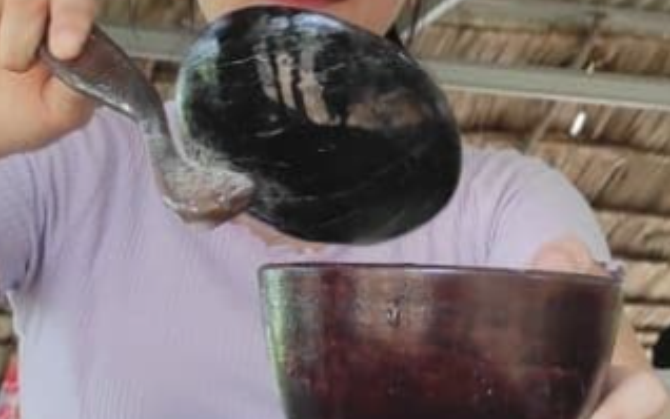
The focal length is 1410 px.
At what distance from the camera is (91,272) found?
107cm

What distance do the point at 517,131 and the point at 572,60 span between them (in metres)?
0.56

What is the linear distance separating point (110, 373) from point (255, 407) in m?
0.11

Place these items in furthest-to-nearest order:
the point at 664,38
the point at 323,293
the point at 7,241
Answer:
the point at 664,38 → the point at 7,241 → the point at 323,293

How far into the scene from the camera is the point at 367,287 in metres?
0.59

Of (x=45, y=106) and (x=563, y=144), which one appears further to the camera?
(x=563, y=144)

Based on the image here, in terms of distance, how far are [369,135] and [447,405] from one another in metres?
0.18

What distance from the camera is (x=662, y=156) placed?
5.01 metres

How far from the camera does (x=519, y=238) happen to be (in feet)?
3.46

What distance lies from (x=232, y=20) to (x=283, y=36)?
4cm

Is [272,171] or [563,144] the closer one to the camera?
[272,171]

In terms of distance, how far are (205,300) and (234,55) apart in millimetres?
372

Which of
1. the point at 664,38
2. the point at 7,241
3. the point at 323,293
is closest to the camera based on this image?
the point at 323,293

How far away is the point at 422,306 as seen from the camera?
58cm

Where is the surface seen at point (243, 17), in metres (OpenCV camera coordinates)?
(-0.05, -0.10, 0.71)

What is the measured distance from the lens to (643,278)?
566 cm

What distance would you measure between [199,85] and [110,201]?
0.39m

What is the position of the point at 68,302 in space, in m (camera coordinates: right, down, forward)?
(-0.20, 0.07, 1.07)

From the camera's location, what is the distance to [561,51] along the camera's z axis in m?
4.25

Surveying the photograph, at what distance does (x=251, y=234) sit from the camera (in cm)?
108

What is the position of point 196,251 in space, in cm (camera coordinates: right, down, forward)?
(-10, 3, 107)

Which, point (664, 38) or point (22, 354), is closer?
point (22, 354)

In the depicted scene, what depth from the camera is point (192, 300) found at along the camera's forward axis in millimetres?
1047
